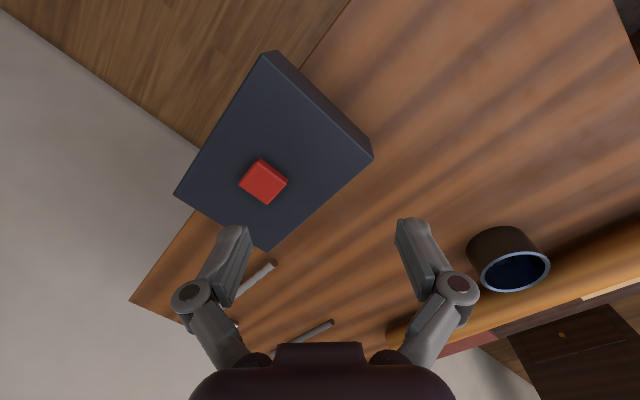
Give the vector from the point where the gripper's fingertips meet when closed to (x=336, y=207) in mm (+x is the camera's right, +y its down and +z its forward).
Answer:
(16, -8, 134)

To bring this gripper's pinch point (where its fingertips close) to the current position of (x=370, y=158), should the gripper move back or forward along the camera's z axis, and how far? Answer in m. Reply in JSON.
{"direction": "forward", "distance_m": 0.055}

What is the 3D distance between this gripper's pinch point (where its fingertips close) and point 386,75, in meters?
0.134

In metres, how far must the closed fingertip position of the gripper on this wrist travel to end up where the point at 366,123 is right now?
0.121

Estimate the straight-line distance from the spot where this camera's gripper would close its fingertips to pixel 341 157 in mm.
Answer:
75

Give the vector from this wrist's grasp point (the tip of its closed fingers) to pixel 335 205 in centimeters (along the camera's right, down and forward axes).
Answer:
(1.5, -1.0, 13.2)

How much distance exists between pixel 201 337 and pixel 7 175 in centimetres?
87.7

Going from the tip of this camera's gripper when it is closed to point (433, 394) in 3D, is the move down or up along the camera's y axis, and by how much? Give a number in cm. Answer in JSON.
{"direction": "down", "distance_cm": 2.2}

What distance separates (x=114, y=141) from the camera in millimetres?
827

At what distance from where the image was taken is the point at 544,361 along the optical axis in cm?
143.7

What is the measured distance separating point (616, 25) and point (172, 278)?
0.494 metres

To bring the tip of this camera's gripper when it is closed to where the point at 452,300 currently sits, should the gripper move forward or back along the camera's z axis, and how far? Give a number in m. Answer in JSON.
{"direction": "back", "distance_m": 0.042}

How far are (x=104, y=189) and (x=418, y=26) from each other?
890 mm

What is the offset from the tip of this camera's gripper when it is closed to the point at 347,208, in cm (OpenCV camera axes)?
(2.7, -0.7, 13.3)

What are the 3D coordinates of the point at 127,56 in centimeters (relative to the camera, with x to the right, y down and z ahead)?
(-71.1, -53.0, 89.8)

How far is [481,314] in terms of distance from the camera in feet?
0.912

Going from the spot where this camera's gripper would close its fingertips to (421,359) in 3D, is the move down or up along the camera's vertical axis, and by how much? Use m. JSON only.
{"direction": "down", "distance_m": 0.028}

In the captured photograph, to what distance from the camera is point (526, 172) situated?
0.216m

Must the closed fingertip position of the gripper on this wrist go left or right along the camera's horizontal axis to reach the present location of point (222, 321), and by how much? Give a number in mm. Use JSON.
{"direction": "left", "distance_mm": 32}

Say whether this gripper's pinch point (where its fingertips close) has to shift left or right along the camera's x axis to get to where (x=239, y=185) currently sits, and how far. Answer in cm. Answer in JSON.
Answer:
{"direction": "left", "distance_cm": 6.3}
